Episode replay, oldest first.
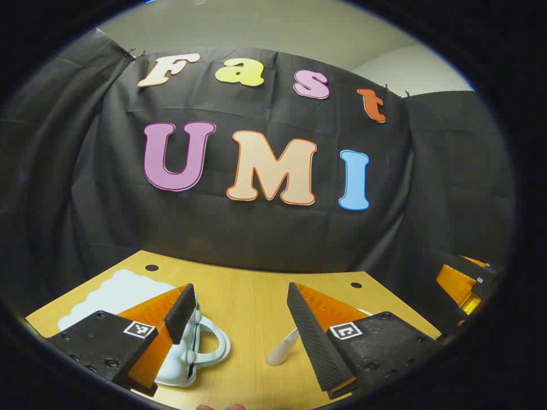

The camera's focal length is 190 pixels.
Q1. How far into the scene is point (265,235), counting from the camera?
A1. 68.9cm

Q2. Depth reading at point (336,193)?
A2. 70.8cm

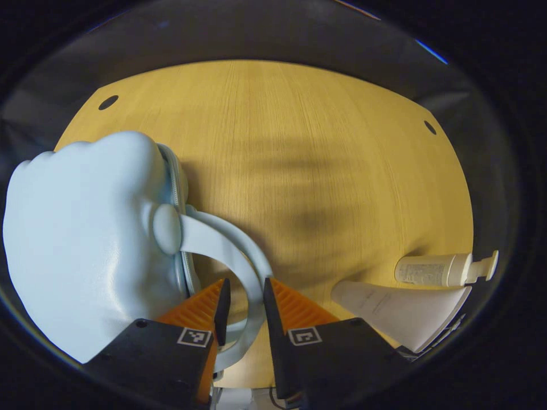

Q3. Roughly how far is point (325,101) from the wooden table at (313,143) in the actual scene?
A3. 13.3cm

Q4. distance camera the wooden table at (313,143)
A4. 24.6cm

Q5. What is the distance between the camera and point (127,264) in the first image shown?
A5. 50.7cm

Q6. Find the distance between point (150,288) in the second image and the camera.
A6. 8.1cm

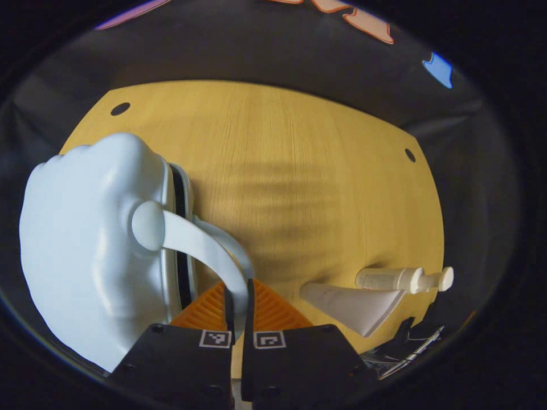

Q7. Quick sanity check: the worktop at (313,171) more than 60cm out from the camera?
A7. No

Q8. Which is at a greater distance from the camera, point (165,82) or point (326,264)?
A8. Point (165,82)

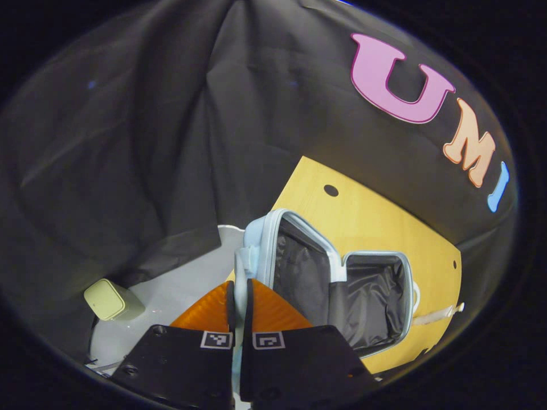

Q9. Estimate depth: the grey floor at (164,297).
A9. 79.0cm

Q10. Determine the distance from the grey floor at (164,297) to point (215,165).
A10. 89.2cm

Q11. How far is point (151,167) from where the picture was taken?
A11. 51.8cm

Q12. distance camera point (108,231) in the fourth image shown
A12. 44.2cm

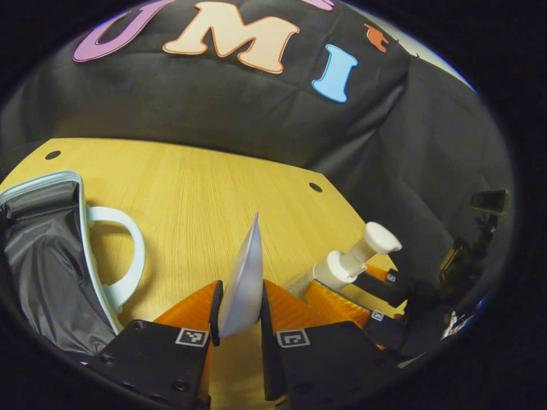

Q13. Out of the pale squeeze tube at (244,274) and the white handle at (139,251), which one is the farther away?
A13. The white handle

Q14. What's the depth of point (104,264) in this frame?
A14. 14.8cm

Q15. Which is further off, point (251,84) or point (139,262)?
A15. Point (251,84)

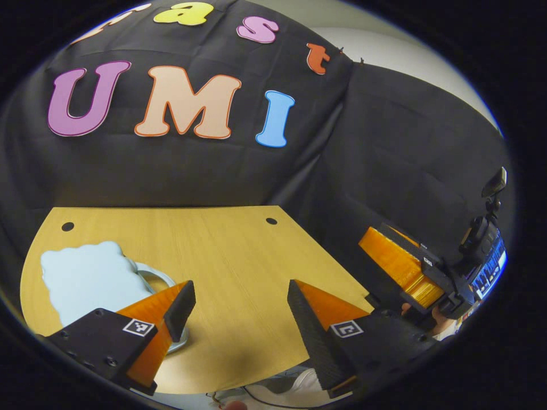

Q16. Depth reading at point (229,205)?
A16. 85.8cm

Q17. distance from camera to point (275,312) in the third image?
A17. 9.5cm

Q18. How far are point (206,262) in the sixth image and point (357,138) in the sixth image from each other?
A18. 102.0cm

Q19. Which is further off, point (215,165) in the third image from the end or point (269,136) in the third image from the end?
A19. Point (215,165) in the third image from the end

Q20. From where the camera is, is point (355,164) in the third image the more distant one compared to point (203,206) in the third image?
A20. Yes

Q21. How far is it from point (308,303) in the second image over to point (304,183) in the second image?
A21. 16.5cm

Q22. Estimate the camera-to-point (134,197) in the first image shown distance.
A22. 58.1cm

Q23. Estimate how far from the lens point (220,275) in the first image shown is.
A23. 62.6cm

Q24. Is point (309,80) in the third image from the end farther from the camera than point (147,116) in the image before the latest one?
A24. Yes

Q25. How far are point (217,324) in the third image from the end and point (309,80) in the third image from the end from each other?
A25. 60.3cm

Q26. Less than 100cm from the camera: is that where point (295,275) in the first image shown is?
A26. Yes

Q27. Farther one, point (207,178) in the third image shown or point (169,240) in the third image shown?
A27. Point (207,178) in the third image shown

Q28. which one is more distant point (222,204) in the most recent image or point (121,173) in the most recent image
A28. Point (222,204) in the most recent image

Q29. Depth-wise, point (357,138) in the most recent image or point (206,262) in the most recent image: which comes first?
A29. Point (206,262) in the most recent image

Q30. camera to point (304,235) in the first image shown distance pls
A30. 71.7cm

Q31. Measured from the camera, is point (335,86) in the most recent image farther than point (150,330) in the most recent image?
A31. Yes

